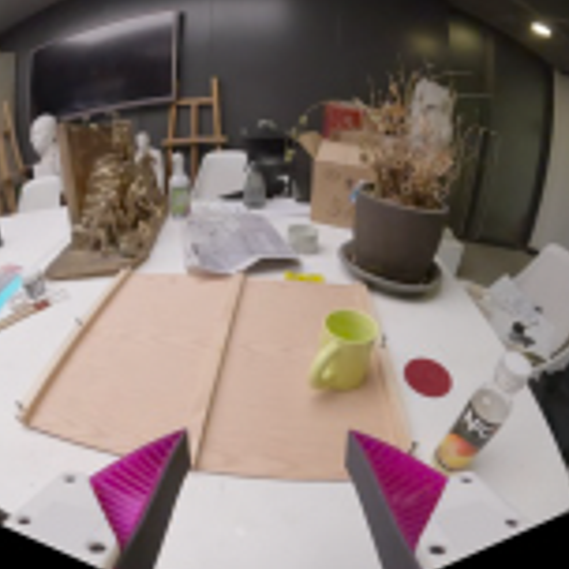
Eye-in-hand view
- What's the camera's distance to pixel 16,447?
- Somewhere near 29.8 centimeters.
- Determine whether the small round red coaster near 428,376 is located at a distance greater than 30 centimeters from the camera. Answer yes or no.
- Yes.
- Tell me which of the yellow-green mug near 346,350 and pixel 166,117 sits nearer to the lens.
- Looks like the yellow-green mug near 346,350.
- Pixel 342,282 is how far from the camera?
- Roughly 75.1 centimeters from the viewpoint.
- depth of pixel 189,507
- Roughly 29.3 centimeters from the viewpoint.
